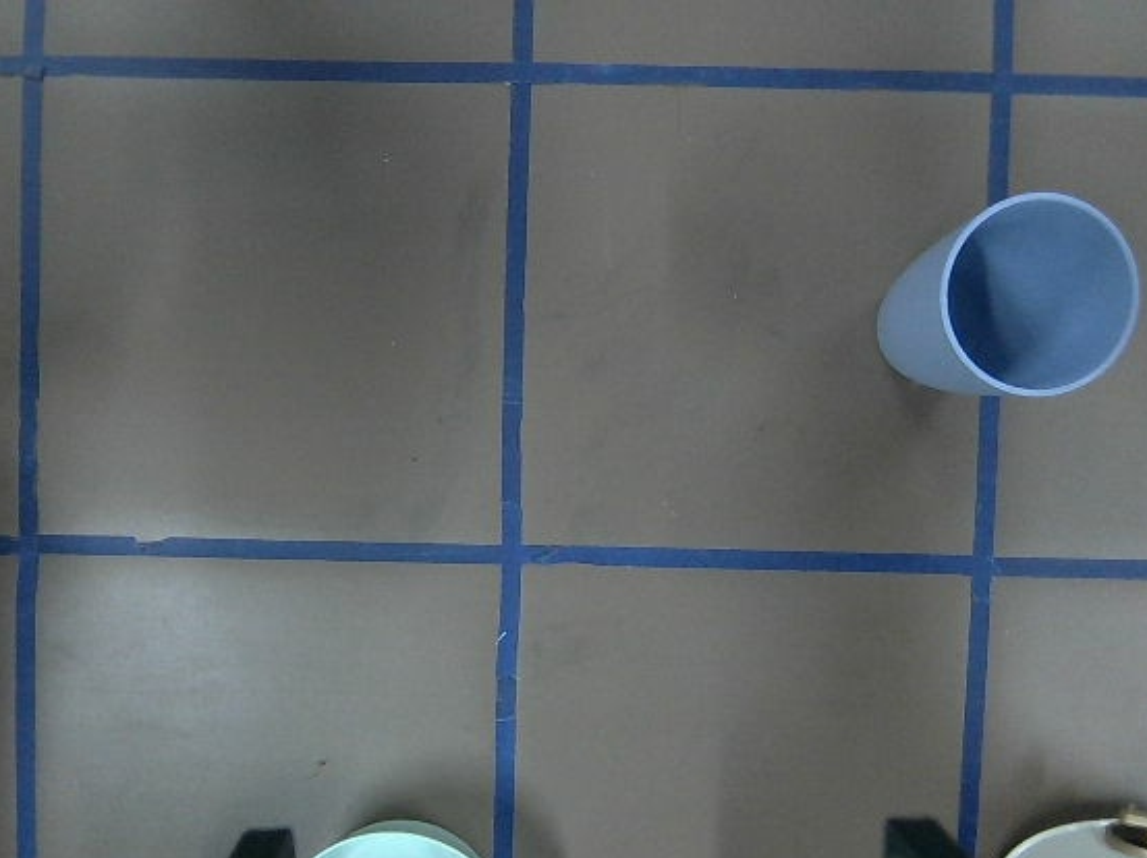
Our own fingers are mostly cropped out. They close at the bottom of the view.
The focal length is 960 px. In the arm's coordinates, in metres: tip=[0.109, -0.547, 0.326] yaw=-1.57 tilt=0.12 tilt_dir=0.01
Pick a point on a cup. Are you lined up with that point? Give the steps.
Cup: at (1021, 305)
Going straight down, the gripper lands at: (543, 622)
Gap right in the picture ≈ 0.224 m
Gap up in the picture ≈ 0.148 m
Picture right, in the arm's axes = (cos(yaw), sin(yaw)) = (cos(-1.57), sin(-1.57)) = (0.001, -1.000)
Picture up, in the arm's axes = (-sin(yaw), cos(yaw)) = (1.000, 0.001)
Move = gap right × picture right + gap up × picture up = 0.224 × (0.001, -1.000) + 0.148 × (1.000, 0.001) = (0.148, -0.224) m
Goal = tip + move = (0.109, -0.547) + (0.148, -0.224) = (0.257, -0.771) m
Length of the move = √(0.148² + (-0.224)²) = 0.268 m
Lined up (within 0.02 m)? 0.268 ≥ 0.02, so no
